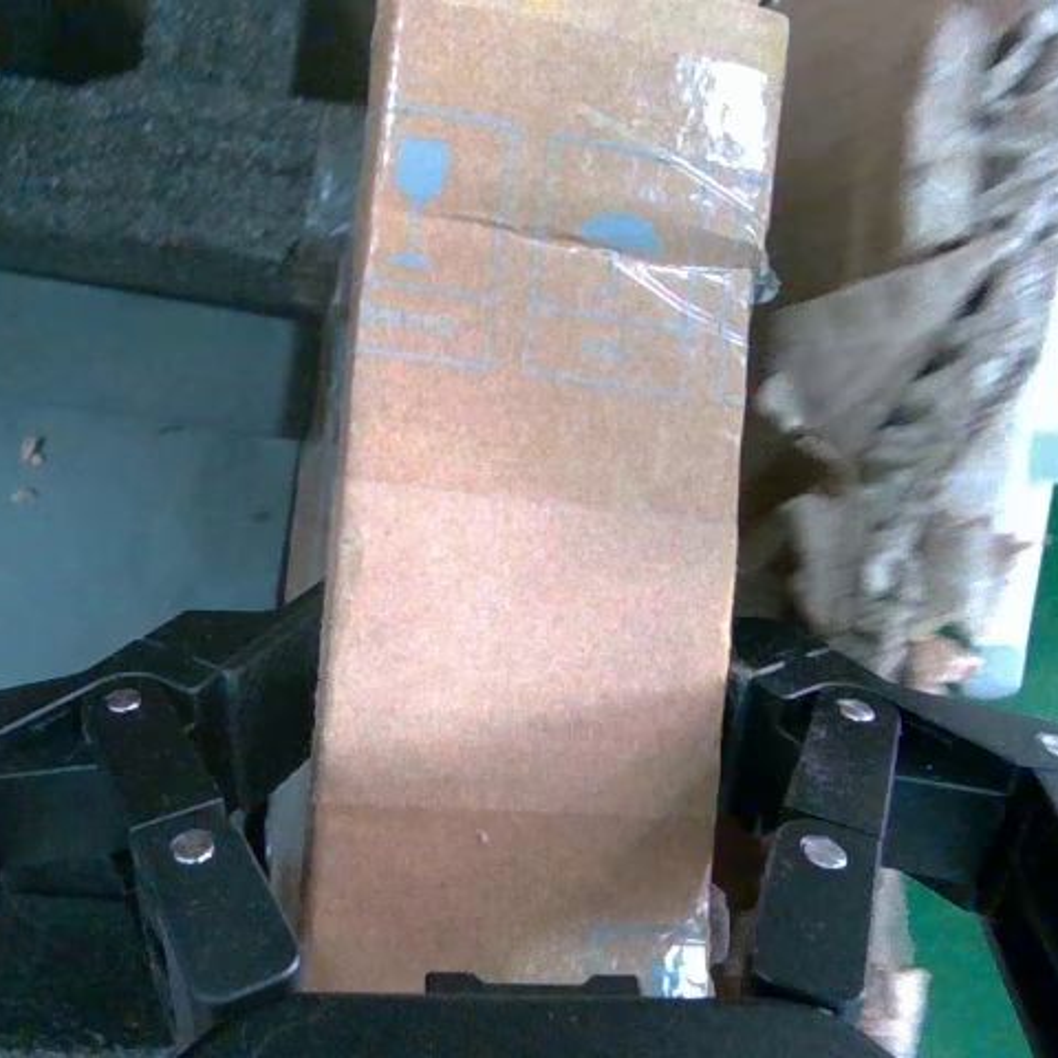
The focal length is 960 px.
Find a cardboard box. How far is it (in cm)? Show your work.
Location: (569, 159)
Opposite edges: (343, 480), (734, 512)
Size in the image = √((734 − 343)² + (512 − 480)²) = 392 px
Physical size ≈ 5.0 cm
Depth = focal length × physical size ÷ size in the image = 960 × 5.0 ÷ 392 = 12.2 cm
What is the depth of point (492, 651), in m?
0.12
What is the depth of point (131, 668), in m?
0.12
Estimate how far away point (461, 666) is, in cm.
11.9
